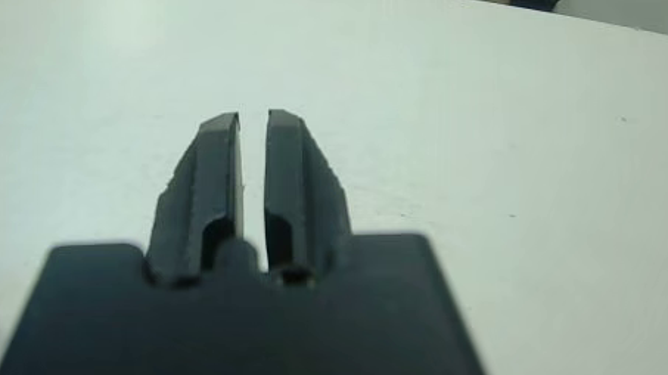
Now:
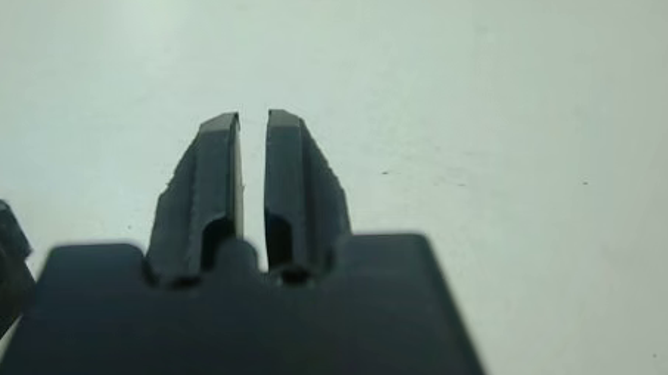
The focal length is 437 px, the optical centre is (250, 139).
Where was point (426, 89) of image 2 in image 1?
[389, 119]
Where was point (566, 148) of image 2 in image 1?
[511, 180]
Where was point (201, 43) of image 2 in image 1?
[178, 65]
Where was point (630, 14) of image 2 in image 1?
[575, 53]
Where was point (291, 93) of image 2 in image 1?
[263, 119]
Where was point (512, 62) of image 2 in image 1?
[467, 96]
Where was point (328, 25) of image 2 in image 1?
[300, 52]
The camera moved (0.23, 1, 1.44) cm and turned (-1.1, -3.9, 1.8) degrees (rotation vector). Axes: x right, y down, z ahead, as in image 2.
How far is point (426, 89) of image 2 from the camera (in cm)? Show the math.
In image 1: (389, 119)
Lens distortion: small
Without the rotation = (389, 119) rotated by (1.1, 3.9, -1.8) degrees = (422, 105)
Parallax in y = 105 - 89 = 16 px
Pixels from centre = 105 - 139 = -34 px
Depth = (focal length · move down - pixels from centre · move ahead) / parallax = (437 · 1 - (-34) · 1.44) / 16 = (437 - (-48.96)) / 16 = 485.96 / 16 = 30.4 cm
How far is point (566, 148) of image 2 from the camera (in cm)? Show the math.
In image 1: (511, 180)
Lens distortion: small
Without the rotation = (511, 180) rotated by (1.1, 3.9, -1.8) degrees = (554, 164)
Parallax in y = 164 - 148 = 16 px
Pixels from centre = 164 - 139 = 25 px
Depth = (focal length · move down - pixels from centre · move ahead) / parallax = (437 · 1 - 25 · 1.44) / 16 = (437 - 36) / 16 = 401 / 16 = 25.1 cm
